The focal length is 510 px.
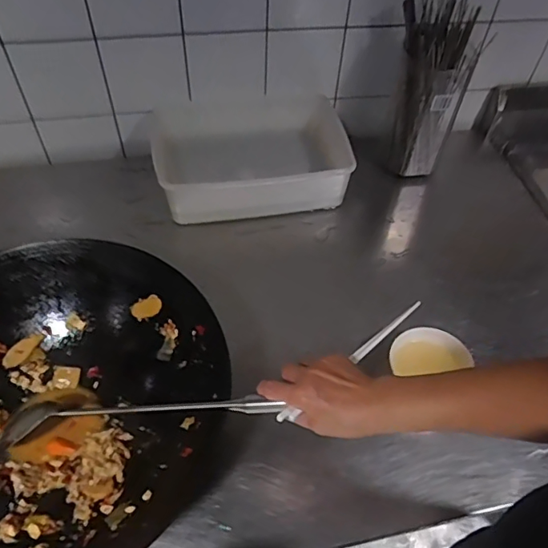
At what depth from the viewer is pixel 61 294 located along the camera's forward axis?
0.703m

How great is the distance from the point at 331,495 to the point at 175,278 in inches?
13.46

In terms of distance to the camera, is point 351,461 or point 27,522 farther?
point 351,461

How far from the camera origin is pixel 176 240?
864 mm

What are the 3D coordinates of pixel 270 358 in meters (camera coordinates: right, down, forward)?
(-0.005, 0.127, 0.755)

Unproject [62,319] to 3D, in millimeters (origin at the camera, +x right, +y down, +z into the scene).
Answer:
(-290, 62, 703)

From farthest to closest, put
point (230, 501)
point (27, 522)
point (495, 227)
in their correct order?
1. point (495, 227)
2. point (230, 501)
3. point (27, 522)

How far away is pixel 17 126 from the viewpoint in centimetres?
85.5

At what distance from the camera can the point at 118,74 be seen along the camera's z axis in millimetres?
833

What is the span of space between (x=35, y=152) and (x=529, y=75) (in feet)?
2.766

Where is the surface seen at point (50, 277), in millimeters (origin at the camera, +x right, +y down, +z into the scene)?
(-304, 5, 699)

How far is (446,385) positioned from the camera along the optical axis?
46.3cm

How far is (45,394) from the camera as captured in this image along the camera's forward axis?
67.3cm

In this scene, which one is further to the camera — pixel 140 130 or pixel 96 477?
pixel 140 130

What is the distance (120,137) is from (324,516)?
708 millimetres

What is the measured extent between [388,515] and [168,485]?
267 mm

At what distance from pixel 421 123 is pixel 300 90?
0.220 metres

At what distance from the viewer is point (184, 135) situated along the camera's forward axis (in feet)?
3.059

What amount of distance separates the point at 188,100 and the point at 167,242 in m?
0.249

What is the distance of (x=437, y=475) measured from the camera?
24.87 inches

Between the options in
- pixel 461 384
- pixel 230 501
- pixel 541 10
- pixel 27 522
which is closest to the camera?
pixel 461 384

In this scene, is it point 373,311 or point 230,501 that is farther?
point 373,311

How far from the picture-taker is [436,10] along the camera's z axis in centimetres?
75.7
